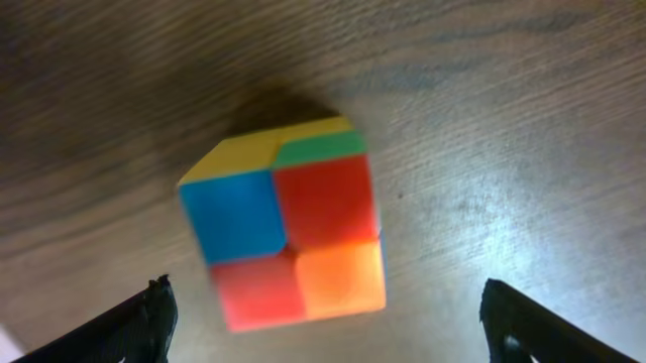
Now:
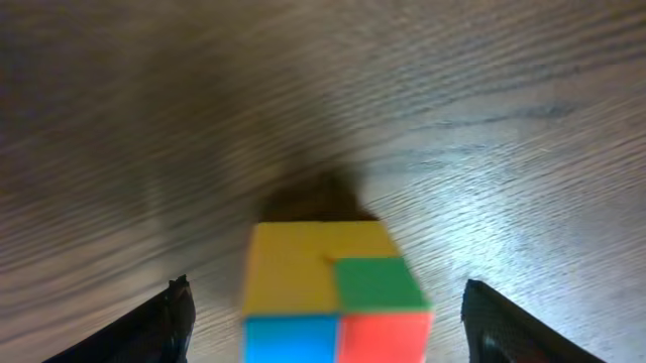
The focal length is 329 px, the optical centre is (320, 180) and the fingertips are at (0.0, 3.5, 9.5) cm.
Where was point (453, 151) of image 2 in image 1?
[449, 66]
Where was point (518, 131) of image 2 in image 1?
[516, 45]
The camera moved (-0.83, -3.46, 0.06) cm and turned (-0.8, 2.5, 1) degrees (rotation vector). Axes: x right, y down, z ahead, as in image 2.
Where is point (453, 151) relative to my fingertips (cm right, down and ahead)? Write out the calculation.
Match in image 1: (449, 66)
Lens distortion: small
Corrected for the turn = (449, 66) rotated by (0.8, -2.5, -1) degrees = (431, 61)
Shift in y = 61 - 151 = -90 px
Pixels from centre = 61 - 180 = -119 px
Depth = (focal length * move down - pixels from centre * move ahead) / shift = (329 * (-3.46) - (-119) * 0.06) / (-90) = (-1138.34 - (-7.14)) / (-90) = -1131.2 / (-90) = 12.6 cm
Right of the camera = (x - centre x) * depth / focal length = (453 - 320) * 12.6 / 329 = 5.1 cm
Down from the camera = (y - centre y) * depth / focal length = (151 - 180) * 12.6 / 329 = -1.1 cm
From the fingertips = (right, down, depth) - fingertips = (5.1, -1.1, 12.6) - (0.0, 3.5, 9.5) = (5.1, -4.6, 3.1) cm
Would the fingertips close on that exact spot? no
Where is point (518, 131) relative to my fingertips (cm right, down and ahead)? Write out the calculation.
Match in image 1: (516, 45)
Lens distortion: small
Corrected for the turn = (516, 45) rotated by (0.8, -2.5, -1) degrees = (496, 40)
Shift in y = 40 - 131 = -91 px
Pixels from centre = 40 - 180 = -140 px
Depth = (focal length * move down - pixels from centre * move ahead) / shift = (329 * (-3.46) - (-140) * 0.06) / (-91) = (-1138.34 - (-8.4)) / (-91) = -1129.94 / (-91) = 12.4 cm
Right of the camera = (x - centre x) * depth / focal length = (518 - 320) * 12.4 / 329 = 7.5 cm
Down from the camera = (y - centre y) * depth / focal length = (131 - 180) * 12.4 / 329 = -1.8 cm
From the fingertips = (right, down, depth) - fingertips = (7.5, -1.8, 12.4) - (0.0, 3.5, 9.5) = (7.5, -5.3, 2.9) cm
Would the fingertips close on that exact spot? no
